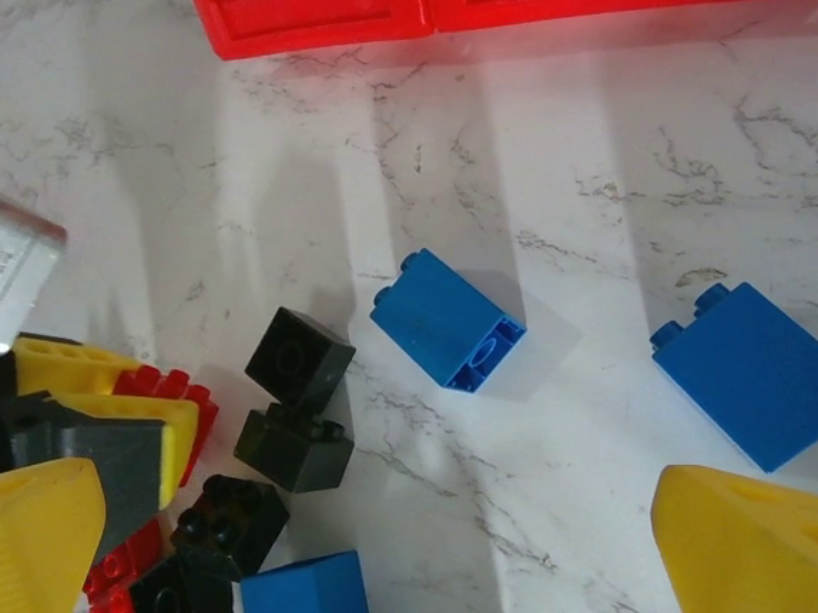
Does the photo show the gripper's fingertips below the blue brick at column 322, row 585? no
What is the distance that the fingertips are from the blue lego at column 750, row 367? 10.9 cm
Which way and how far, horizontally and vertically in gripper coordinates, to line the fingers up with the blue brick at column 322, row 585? 1.9 cm left, then 10.2 cm down
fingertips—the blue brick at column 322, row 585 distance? 11.9 cm
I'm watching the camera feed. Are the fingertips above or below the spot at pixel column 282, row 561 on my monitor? above
